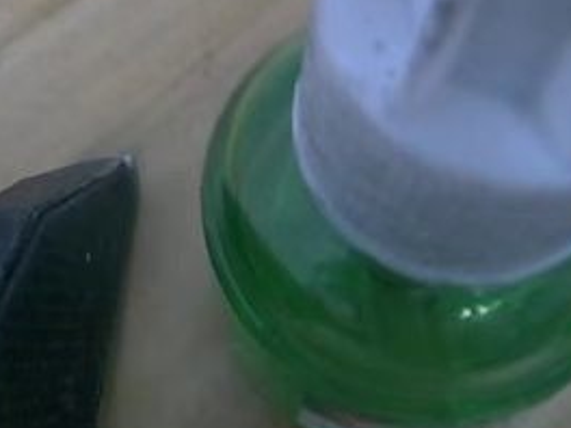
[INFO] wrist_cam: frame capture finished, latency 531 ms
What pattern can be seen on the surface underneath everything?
It has a light wood-grain look with soft streaks.
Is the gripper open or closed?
Only one dark finger is clearly visible, so I can't tell for sure whether it is open or closed.
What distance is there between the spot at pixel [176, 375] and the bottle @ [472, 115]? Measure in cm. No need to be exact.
6
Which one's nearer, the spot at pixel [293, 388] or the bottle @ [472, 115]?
bottle @ [472, 115]
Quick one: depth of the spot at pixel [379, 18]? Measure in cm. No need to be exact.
6
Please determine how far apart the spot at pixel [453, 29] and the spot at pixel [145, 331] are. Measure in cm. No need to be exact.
6
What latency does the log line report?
The log line reports a latency of 531 ms.
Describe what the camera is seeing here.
A green, see-through bottle with a white or pale grey top stands on a light wood-look surface, seen from above and close up. A dark, pointed piece that looks like a gripper finger comes in from the left. The picture is fairly blurry.
